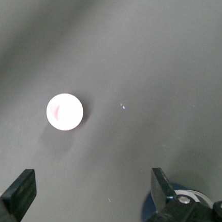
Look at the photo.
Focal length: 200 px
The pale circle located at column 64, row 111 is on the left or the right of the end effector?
Left
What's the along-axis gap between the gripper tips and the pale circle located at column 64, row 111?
0.325 meters
